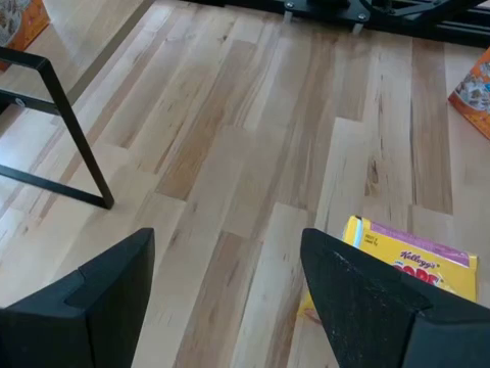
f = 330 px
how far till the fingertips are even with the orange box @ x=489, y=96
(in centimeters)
Approximately 29.3 centimeters.
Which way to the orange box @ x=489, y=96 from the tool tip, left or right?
Right, no doubt.
